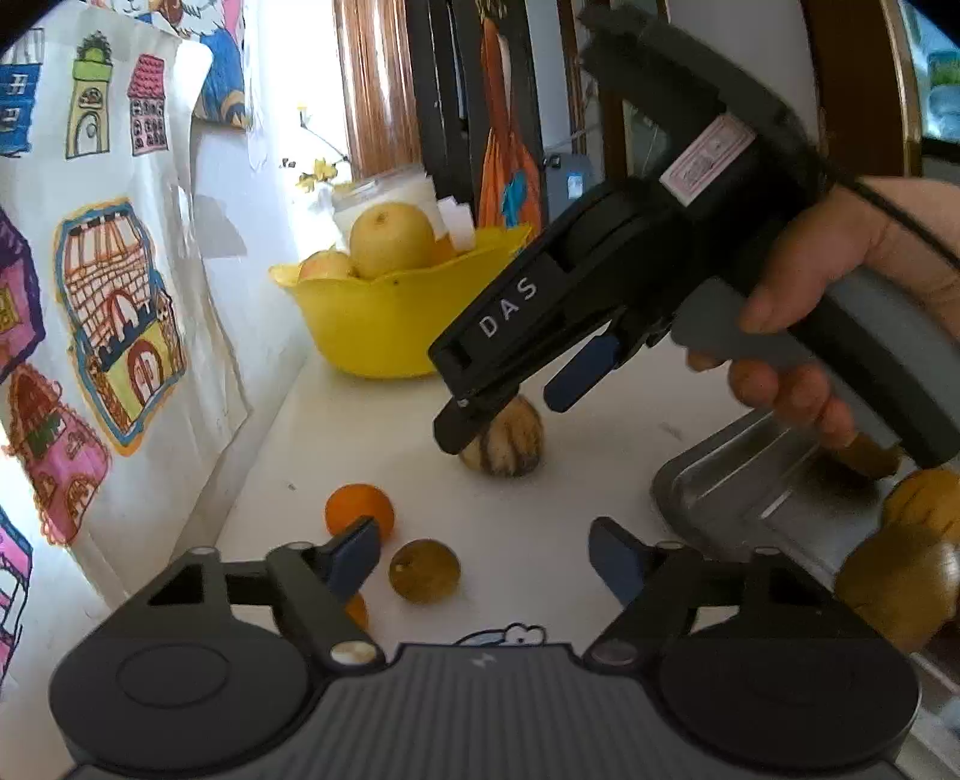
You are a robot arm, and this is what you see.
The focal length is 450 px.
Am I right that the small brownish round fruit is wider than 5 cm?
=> nope
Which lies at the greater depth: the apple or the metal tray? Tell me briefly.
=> The apple sits farther back.
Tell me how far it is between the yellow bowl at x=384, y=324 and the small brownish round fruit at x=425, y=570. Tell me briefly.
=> Roughly 18.1 cm.
